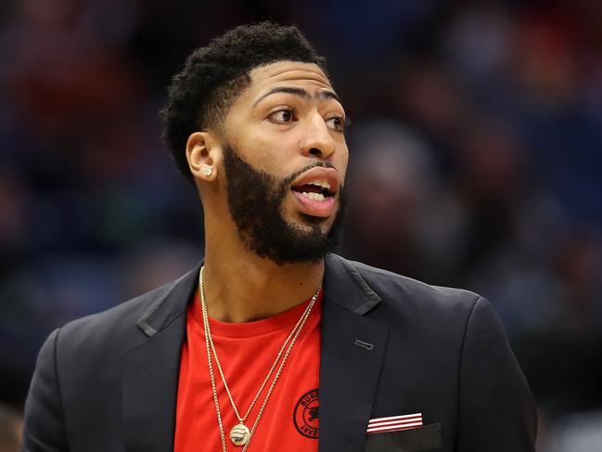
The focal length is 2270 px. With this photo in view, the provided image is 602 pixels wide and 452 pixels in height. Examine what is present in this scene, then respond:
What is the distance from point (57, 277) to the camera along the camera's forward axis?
13.3m

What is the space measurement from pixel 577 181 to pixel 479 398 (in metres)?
9.78

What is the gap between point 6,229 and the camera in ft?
44.5

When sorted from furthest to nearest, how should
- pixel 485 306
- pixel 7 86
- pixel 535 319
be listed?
pixel 7 86
pixel 535 319
pixel 485 306

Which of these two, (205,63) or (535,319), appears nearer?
(205,63)

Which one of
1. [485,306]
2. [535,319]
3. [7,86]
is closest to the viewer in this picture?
[485,306]

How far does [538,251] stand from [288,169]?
7.69 metres

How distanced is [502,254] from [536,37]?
3.74 m

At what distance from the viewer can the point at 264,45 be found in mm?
6617

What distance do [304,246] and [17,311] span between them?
6559mm

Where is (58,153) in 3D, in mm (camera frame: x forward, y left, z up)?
(14602, 1555, 465)

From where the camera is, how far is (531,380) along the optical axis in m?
11.0

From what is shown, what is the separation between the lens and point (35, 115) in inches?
586

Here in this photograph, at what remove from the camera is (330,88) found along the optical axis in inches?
259

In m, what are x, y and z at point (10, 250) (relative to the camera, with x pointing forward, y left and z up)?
(13.52, 1.73, -0.14)

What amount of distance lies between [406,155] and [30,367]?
3162 millimetres

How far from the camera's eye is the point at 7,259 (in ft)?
44.0

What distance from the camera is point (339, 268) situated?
6695mm

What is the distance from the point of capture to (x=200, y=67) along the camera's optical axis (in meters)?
6.71

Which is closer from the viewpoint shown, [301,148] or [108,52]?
[301,148]

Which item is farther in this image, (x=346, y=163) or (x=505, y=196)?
(x=505, y=196)

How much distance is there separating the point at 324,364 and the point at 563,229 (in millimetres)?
8493

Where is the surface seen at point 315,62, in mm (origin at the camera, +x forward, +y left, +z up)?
(6668, -44, 479)
